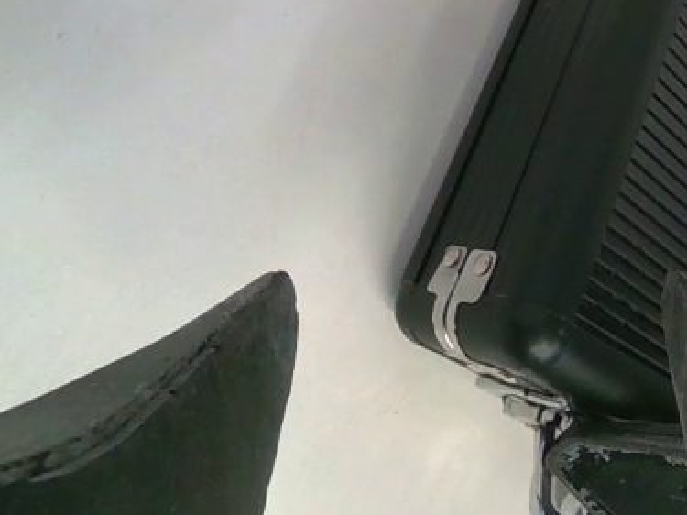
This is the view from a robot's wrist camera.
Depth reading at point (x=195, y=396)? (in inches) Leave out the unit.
4.1
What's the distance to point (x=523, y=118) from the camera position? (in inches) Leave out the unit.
8.7
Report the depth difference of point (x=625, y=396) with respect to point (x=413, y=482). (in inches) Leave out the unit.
-1.8
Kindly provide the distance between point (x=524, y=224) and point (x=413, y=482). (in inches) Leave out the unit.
3.7
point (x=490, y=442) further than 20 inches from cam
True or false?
false
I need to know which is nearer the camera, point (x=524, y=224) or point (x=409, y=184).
point (x=524, y=224)
